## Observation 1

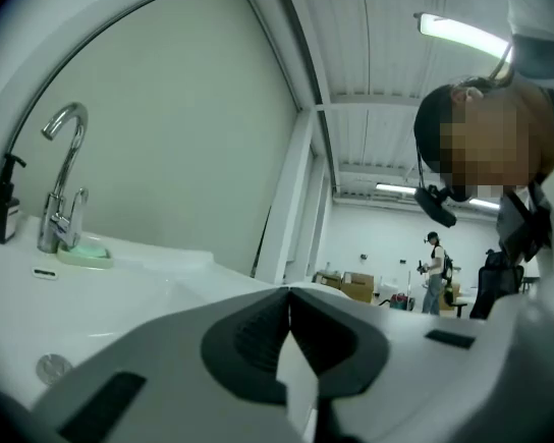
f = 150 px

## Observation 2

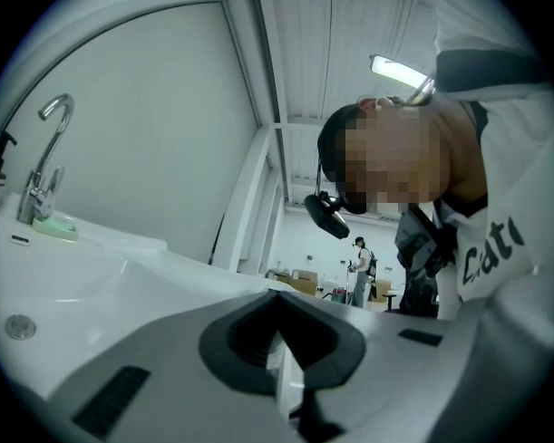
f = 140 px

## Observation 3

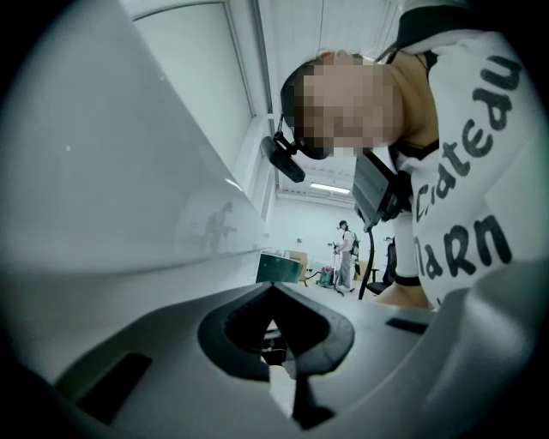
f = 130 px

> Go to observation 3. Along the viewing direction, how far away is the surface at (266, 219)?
About 124.9 inches
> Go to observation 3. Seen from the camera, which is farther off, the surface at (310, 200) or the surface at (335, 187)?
The surface at (310, 200)
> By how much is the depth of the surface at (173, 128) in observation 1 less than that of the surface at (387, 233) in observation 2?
128.2 inches
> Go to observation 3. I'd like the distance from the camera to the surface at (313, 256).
About 158.9 inches
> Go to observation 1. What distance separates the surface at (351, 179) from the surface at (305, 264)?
About 90.5 inches
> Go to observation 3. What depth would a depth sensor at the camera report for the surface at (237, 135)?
About 53.3 inches
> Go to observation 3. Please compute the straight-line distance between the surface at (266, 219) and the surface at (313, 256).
About 83.4 inches
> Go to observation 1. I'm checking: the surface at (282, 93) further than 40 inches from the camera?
Yes
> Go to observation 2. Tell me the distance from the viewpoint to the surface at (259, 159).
About 61.1 inches
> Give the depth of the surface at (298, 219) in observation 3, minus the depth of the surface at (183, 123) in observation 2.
143.3 inches
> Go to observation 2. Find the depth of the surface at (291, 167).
About 115.0 inches
